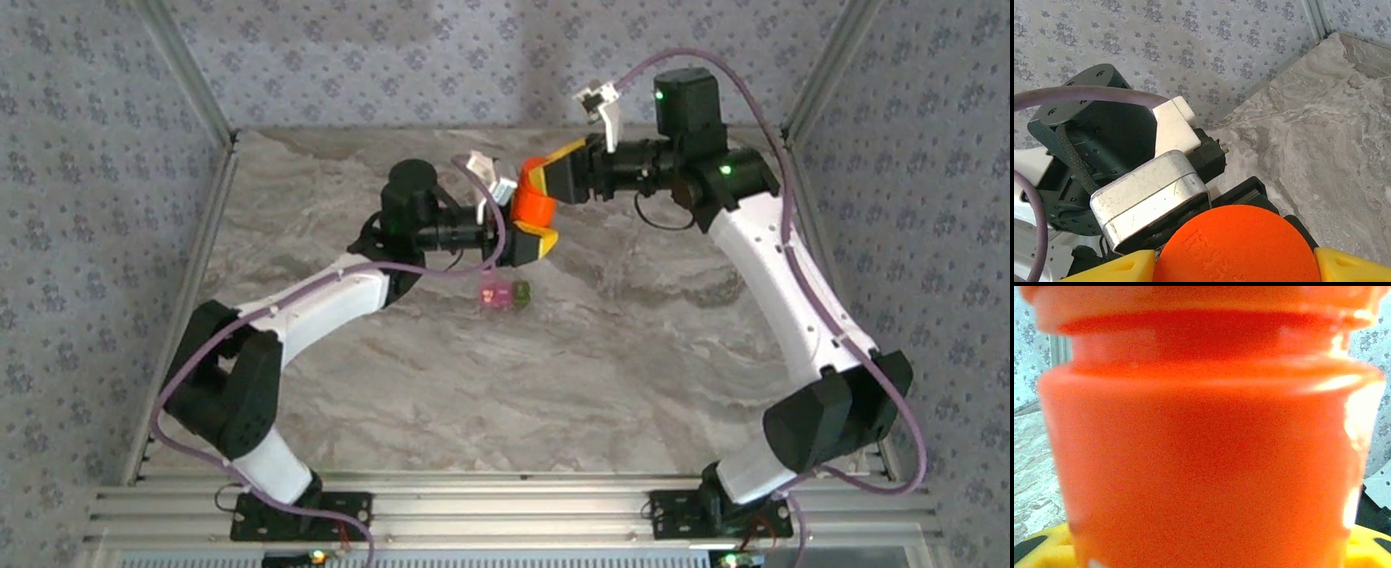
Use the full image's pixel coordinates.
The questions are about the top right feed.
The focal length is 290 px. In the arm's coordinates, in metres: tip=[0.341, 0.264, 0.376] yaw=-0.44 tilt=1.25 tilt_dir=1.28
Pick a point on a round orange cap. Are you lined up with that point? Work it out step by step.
Round orange cap: pixel (1236, 273)
Where the gripper would land, going straight down: (1235, 264)
Error right in the picture: about 0.005 m
Error up in the picture: about -0.008 m
Picture right, in the arm's axes = (cos(yaw), sin(yaw)) = (cos(-0.44), sin(-0.44)) = (0.905, -0.426)
Picture up, in the arm's axes = (-sin(yaw), cos(yaw)) = (0.426, 0.905)
Move = error right * picture right + error up * picture up = 0.005 * (0.905, -0.426) + (-0.008) * (0.426, 0.905) = (0.001, -0.009) m
Goal = tip + move = (0.341, 0.264) + (0.001, -0.009) = (0.342, 0.255) m
Length of the move = sqrt(0.001^2 + (-0.009)^2) = 0.009 m
Lined up (within 0.02 m)? 0.009 < 0.02, so yes
